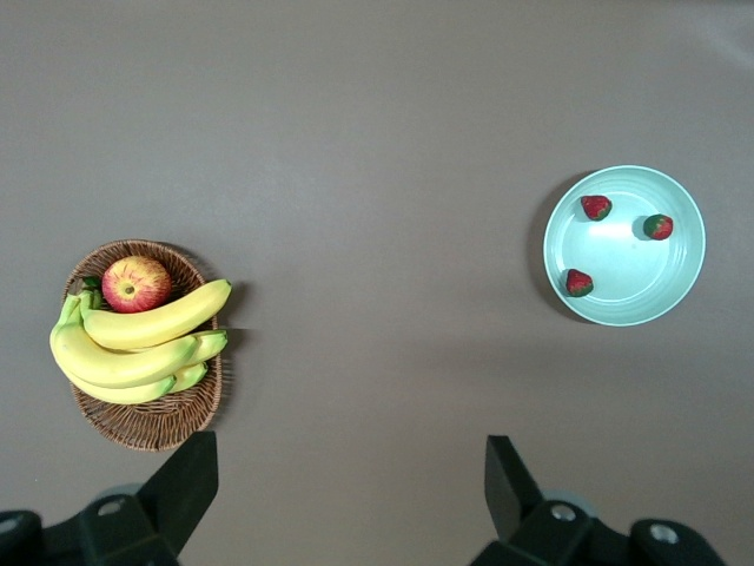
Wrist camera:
To get the small red strawberry near x=657, y=226 more centred, should the arm rotate the camera a bit left?
(1) no
(2) yes
1
If you faced the camera, which of your ears, right or left, would be nearer to the small red strawberry near x=657, y=226?
(1) left
(2) right
1
In a list sorted by increasing x-coordinate, would an object exactly at the image centre come before or after the plate near x=642, y=276?
(1) after
(2) before
2
